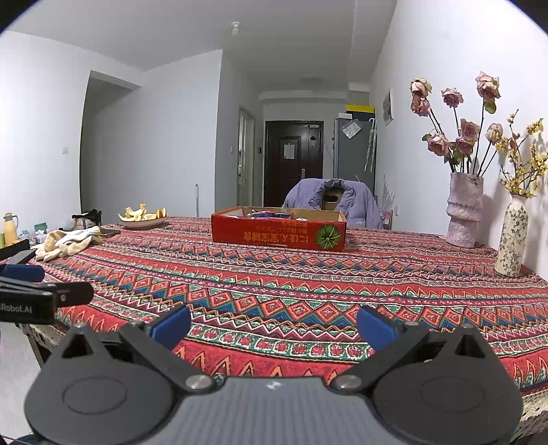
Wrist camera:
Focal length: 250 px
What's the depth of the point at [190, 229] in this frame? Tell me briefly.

Estimated at 0.77 m.

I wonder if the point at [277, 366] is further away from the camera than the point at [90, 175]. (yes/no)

No.

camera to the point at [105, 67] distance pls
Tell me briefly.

2.13 m or so.

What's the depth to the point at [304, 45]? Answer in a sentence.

The camera is 2.48 m from the point at [304, 45].

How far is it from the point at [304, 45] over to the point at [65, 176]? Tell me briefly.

3.28 m

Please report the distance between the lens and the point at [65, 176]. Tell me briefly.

Maybe 2.04 m.

